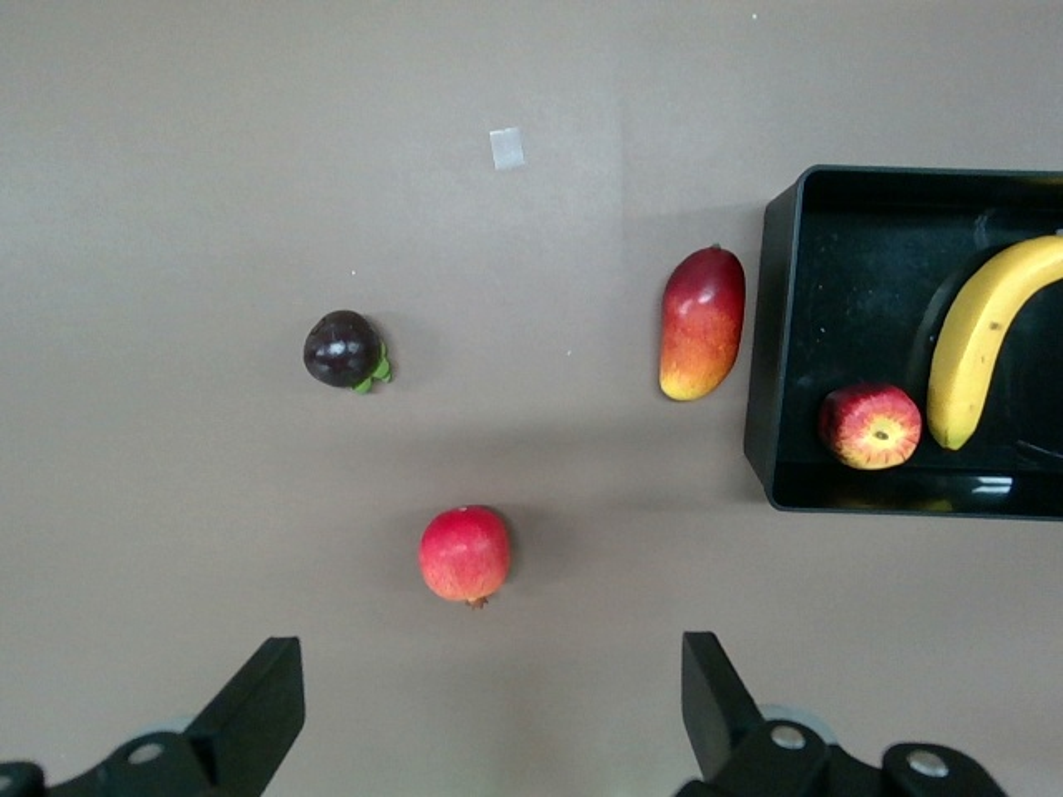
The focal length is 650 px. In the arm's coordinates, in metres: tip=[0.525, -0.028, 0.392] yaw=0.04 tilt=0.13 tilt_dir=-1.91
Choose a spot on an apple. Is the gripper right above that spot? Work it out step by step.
Apple: pixel (869, 419)
Going straight down, the gripper lands at: (546, 381)
Offset right in the picture ≈ 0.249 m
Offset up in the picture ≈ -0.023 m
Picture right, in the arm's axes = (cos(yaw), sin(yaw)) = (cos(0.04), sin(0.04)) = (0.999, 0.040)
Picture up, in the arm's axes = (-sin(yaw), cos(yaw)) = (-0.040, 0.999)
Move = offset right × picture right + offset up × picture up = 0.249 × (0.999, 0.040) + (-0.023) × (-0.040, 0.999) = (0.250, -0.013) m
New position = tip + move = (0.525, -0.028) + (0.250, -0.013) = (0.775, -0.041) m
Distance to move = √(0.250² + (-0.013)²) = 0.250 m
Lined up (within 0.02 m)? 0.250 ≥ 0.02, so no
